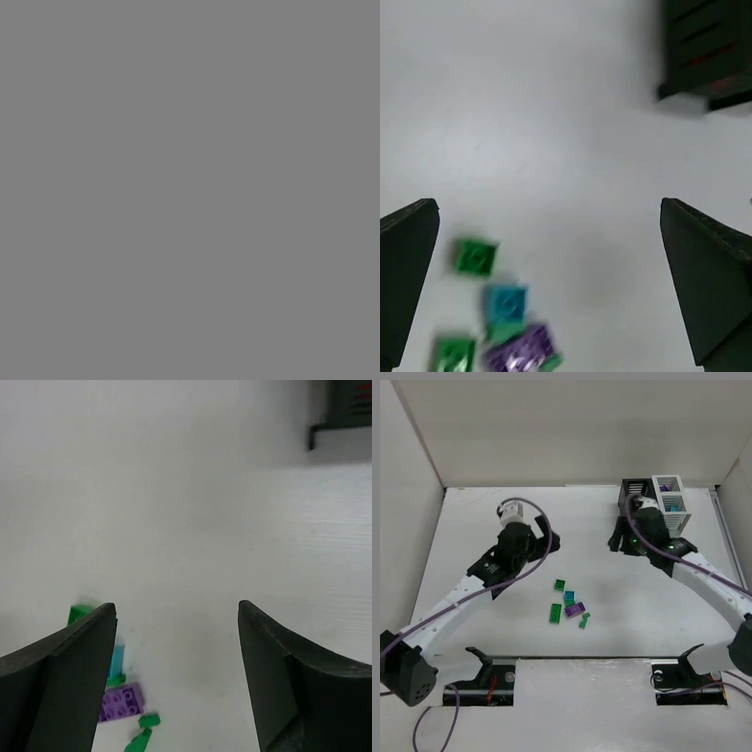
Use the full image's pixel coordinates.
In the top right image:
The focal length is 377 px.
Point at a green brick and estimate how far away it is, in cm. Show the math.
Location: (476, 255)
Endpoints: (471, 274), (478, 239)
Size in the image = √((478 − 471)² + (274 − 239)²) = 36 px
Physical size ≈ 2.9 cm
Distance = focal length × physical size / size in the image = 377 × 2.9 / 36 = 30.4 cm
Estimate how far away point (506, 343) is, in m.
0.336
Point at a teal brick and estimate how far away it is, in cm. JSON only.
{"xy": [507, 303], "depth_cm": 33.7}
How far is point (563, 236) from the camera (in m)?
0.394
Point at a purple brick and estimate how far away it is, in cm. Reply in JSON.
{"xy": [524, 355], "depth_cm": 33.8}
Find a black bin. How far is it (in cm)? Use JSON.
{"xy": [722, 26], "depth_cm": 41.1}
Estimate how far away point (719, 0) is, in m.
0.416
